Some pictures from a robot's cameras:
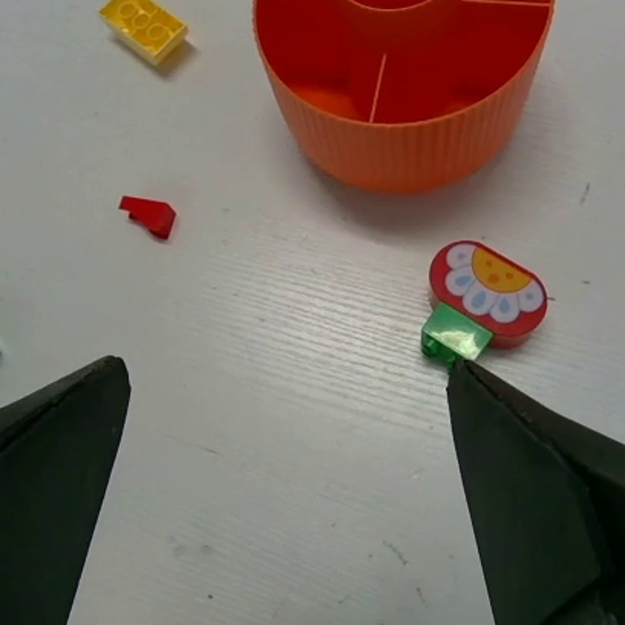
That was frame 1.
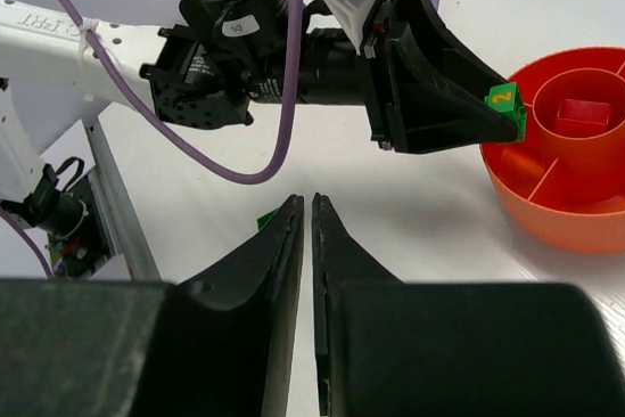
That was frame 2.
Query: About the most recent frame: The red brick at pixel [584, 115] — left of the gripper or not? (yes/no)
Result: No.
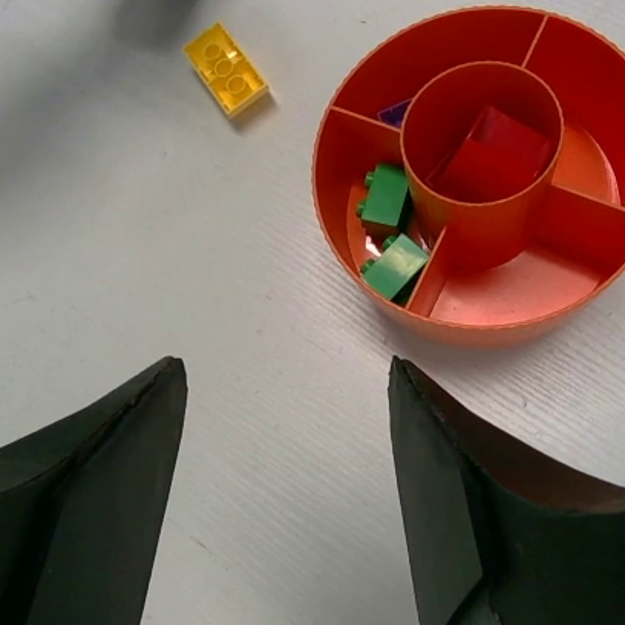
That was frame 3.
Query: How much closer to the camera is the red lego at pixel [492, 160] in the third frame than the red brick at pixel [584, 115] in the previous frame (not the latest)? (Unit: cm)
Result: 6.6
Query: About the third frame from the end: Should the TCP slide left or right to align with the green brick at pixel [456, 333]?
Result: right
